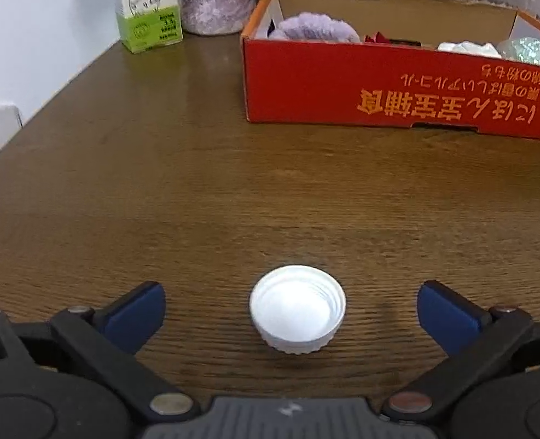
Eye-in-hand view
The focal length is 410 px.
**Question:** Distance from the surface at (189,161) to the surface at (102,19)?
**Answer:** I'd say 49.1 centimetres.

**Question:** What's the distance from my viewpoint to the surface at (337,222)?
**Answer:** Around 23.0 centimetres.

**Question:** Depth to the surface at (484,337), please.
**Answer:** I'd say 8.1 centimetres.

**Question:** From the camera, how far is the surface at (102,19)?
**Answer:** 59.5 centimetres or so.

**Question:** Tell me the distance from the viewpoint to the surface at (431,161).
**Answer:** It's roughly 27.1 centimetres from the lens.

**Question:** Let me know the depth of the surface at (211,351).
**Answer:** Close to 17.3 centimetres.

